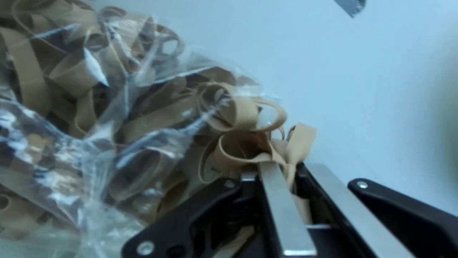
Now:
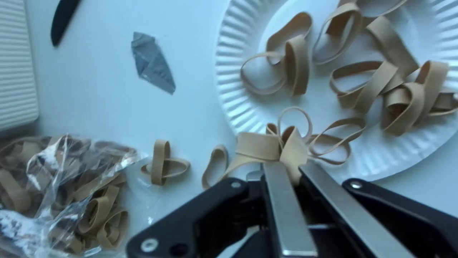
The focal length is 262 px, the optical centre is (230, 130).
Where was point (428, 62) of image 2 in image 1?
out of view
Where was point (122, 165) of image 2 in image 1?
[244, 100]
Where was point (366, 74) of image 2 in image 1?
out of view
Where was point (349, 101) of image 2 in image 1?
out of view
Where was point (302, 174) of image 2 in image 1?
on the gripper
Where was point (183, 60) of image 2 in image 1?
out of view
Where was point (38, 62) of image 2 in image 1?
out of view
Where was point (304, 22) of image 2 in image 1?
out of view
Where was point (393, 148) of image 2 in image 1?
out of view
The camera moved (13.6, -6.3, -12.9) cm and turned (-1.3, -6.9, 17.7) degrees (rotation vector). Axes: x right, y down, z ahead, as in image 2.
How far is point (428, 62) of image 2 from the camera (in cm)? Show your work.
In image 1: out of view, so can't triangulate
Estimated depth: about 21.1 cm
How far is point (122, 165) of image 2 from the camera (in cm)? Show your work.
In image 1: (244, 100)
Lens distortion: small
Corrected for the turn = (244, 100) rotated by (1.3, 6.9, -17.7) degrees = (265, 86)
Shift in x = 265 - 122 = 143 px
Pixels from centre = 265 - 230 = 35 px
Depth = (focal length * move right - pixels from centre * move ahead) / shift = (262 * 13.6 - 35 * (-12.9)) / 143 = (3563.2 - (-451.5)) / 143 = 4014.7 / 143 = 28.1 cm
